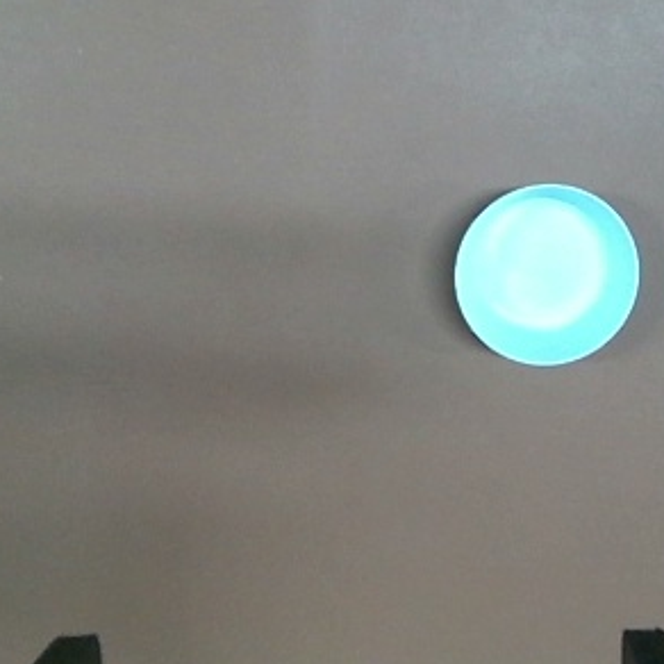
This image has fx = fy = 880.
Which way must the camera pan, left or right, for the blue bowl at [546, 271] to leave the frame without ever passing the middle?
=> Left
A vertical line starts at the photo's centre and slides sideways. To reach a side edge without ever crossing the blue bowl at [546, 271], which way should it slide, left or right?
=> Left
